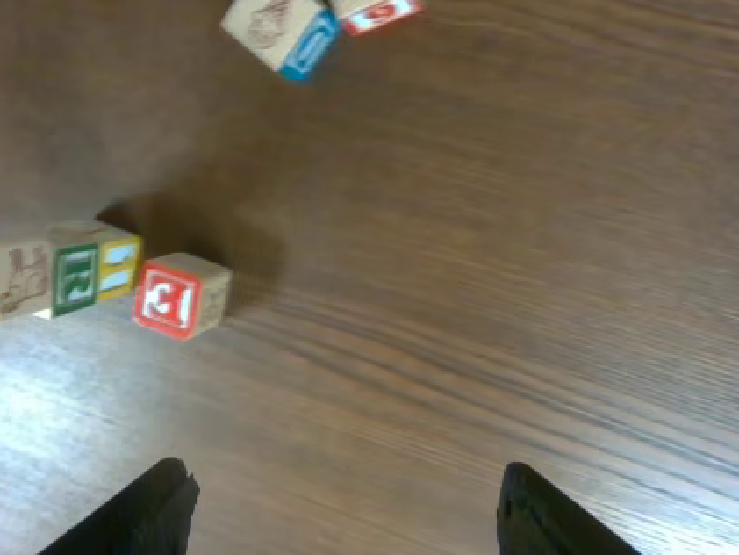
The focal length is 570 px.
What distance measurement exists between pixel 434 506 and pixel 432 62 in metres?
0.202

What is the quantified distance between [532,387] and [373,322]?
0.076 metres

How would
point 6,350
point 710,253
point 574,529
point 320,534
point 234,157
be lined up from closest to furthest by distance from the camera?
point 574,529 < point 710,253 < point 234,157 < point 320,534 < point 6,350

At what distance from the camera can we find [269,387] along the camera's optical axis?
0.280 m

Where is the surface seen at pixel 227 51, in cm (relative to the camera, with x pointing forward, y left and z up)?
(25.5, 6.5, 10.2)

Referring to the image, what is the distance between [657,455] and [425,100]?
0.181 meters

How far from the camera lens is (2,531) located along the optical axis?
33.3 cm

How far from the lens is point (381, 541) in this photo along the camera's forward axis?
0.924 ft

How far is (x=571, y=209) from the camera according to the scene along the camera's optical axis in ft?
0.782

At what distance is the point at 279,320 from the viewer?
0.273 metres

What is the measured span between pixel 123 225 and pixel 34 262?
74 millimetres

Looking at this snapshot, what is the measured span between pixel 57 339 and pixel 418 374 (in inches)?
7.75

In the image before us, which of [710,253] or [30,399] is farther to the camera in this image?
[30,399]

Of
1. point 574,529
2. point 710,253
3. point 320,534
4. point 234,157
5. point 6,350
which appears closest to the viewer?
point 574,529

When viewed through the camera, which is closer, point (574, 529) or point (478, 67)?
point (574, 529)

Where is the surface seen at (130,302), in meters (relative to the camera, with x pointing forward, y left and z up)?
(0.288, 0.123, -0.013)

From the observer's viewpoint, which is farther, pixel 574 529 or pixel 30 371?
pixel 30 371

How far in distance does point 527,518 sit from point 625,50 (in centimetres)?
20.3

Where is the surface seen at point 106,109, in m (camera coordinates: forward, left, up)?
(0.272, 0.129, 0.082)

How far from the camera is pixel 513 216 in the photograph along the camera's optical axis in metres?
0.243

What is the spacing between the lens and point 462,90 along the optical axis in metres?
0.239

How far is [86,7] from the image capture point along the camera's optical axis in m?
0.265

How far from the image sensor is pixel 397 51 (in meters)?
0.241
